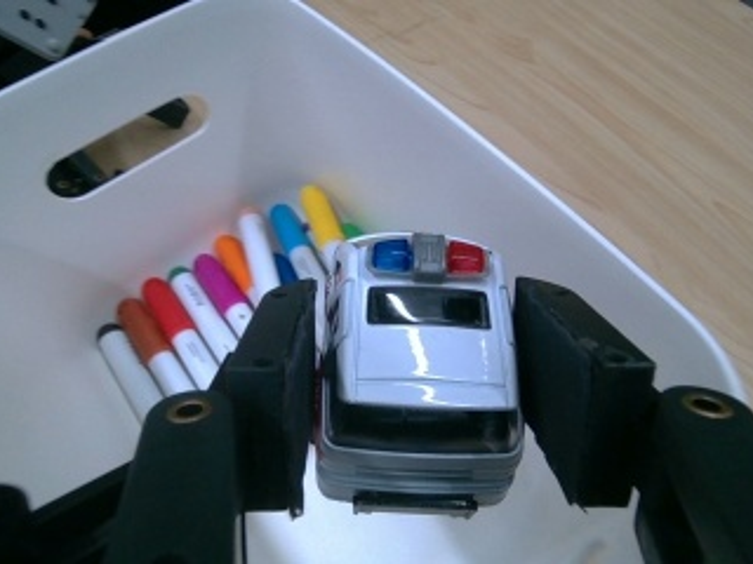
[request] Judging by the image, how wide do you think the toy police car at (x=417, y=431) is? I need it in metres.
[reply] Just about 0.03 metres.
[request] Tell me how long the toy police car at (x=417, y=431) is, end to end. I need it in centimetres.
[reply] Approximately 5 centimetres.
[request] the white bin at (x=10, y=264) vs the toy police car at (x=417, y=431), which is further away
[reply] That's the white bin.
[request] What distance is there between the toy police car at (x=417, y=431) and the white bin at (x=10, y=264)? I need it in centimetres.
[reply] approx 22 centimetres
